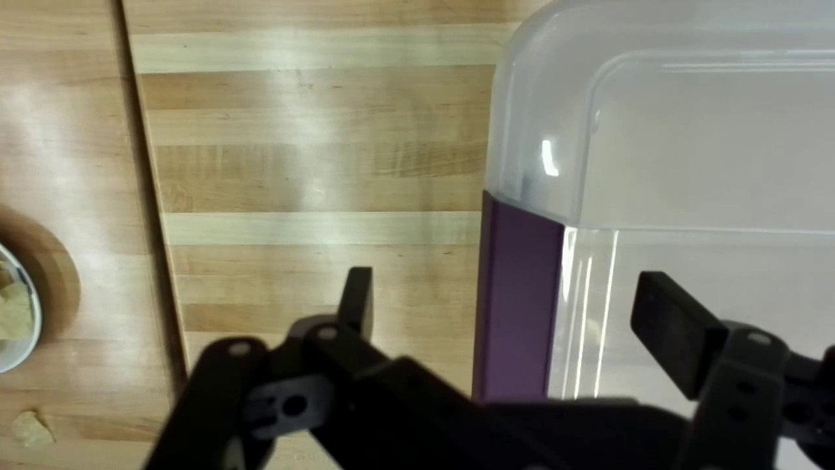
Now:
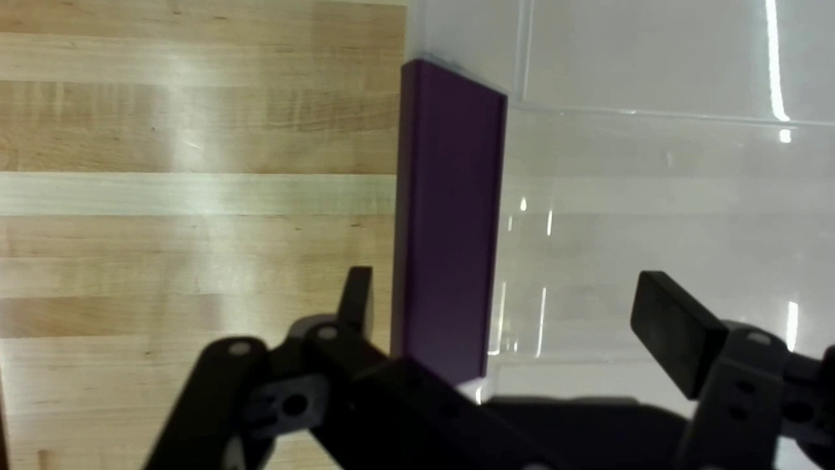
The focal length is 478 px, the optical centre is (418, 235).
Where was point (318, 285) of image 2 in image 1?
[418, 301]
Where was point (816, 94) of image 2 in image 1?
out of view
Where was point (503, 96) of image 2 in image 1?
[561, 225]
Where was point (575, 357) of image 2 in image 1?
[646, 370]
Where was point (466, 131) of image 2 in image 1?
[530, 251]
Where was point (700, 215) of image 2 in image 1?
[786, 247]
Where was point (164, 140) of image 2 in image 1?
[295, 186]
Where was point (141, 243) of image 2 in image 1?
[281, 266]
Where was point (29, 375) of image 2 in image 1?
hidden
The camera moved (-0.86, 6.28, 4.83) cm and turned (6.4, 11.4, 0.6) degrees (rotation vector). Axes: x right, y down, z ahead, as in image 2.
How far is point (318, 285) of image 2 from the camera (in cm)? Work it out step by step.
Match in image 1: (418, 301)
Lens distortion: small
Without the rotation = (418, 301) rotated by (-6.4, -11.4, -0.6) degrees = (321, 359)
Shift in y = 359 - 285 = 74 px
Pixels from centre = 359 - 235 = 124 px
Depth = (focal length × move down - pixels from centre × move ahead) / shift = (478 × 6.28 - 124 × 4.83) / 74 = (3001.84 - 598.92) / 74 = 2402.92 / 74 = 32.5 cm
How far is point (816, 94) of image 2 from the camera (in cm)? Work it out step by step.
Match in image 1: out of view, so can't triangulate
Estimated depth ≈ 35.1 cm
